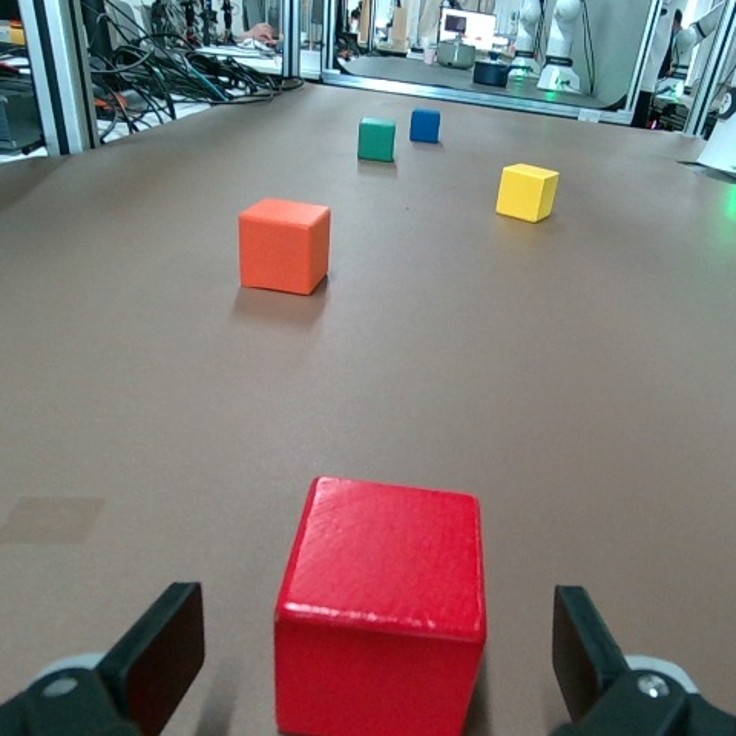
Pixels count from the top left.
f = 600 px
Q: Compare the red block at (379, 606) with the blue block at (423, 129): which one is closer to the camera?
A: red block
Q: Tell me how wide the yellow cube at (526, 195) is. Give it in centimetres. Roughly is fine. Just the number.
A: 6
